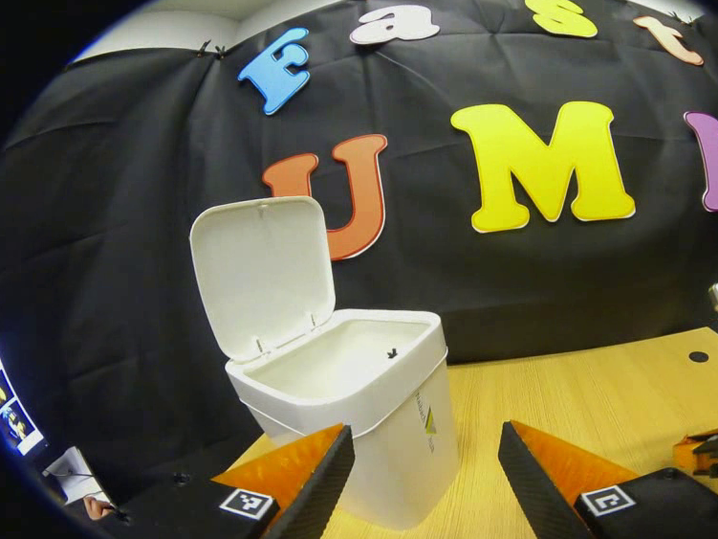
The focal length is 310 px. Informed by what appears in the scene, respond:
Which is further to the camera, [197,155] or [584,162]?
[197,155]

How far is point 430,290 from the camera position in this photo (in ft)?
1.958

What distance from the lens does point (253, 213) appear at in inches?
13.20

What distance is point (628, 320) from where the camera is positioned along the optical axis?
47.4 centimetres

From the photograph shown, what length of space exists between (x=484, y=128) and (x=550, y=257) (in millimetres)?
317

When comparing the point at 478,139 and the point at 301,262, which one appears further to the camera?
the point at 478,139

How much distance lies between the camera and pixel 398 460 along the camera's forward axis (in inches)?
9.15

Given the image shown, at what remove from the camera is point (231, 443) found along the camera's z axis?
74.9 centimetres

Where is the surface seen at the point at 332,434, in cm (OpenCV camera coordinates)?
(-1.7, 8.7, 12.6)

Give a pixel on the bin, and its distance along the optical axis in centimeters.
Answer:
(358, 401), 20.6 centimeters

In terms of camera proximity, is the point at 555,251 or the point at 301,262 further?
the point at 555,251

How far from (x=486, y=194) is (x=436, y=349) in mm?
378

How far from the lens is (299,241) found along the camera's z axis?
0.392 m

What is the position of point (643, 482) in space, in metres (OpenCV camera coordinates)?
(0.080, 0.072, 0.037)

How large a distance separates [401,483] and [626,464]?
336mm

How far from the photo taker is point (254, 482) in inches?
3.16

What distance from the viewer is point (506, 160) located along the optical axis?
500 millimetres

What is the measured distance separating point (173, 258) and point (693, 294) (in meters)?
1.331
